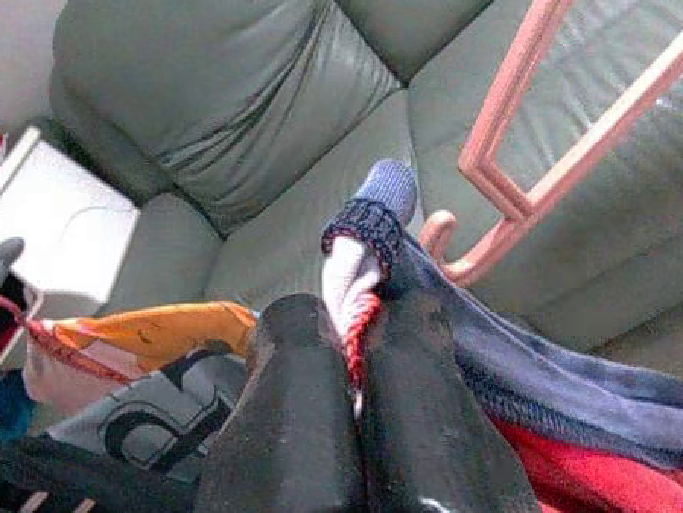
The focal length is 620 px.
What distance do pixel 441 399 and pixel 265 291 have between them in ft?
3.179

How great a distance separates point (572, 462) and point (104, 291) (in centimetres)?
114.8

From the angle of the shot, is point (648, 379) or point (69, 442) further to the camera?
point (69, 442)

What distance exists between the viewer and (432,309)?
90 mm

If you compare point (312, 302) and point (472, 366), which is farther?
point (472, 366)

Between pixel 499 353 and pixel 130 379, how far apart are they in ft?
1.917

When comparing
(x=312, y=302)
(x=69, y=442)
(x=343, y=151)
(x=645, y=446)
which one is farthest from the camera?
(x=343, y=151)

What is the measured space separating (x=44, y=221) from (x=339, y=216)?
47.98 inches

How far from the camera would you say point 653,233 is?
732 mm

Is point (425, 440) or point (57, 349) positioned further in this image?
point (57, 349)

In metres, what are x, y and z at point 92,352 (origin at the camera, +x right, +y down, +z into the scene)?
(-0.256, 0.099, 0.615)

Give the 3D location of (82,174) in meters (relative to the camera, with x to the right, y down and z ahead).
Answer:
(-0.560, -0.177, 1.314)

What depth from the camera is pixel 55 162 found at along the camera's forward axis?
1276mm

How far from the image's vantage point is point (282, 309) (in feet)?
0.285

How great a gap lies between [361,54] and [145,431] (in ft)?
2.803

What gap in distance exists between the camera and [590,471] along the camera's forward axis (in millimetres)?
124

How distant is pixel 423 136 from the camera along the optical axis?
955 mm

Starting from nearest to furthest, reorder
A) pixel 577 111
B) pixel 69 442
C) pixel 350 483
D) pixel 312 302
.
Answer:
pixel 350 483, pixel 312 302, pixel 69 442, pixel 577 111

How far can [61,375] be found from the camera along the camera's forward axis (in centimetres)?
62.3

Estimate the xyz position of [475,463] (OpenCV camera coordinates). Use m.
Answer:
(0.013, 0.020, 0.060)

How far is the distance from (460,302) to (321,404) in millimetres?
53

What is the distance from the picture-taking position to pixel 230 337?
612 mm

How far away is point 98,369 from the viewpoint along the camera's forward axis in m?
0.623
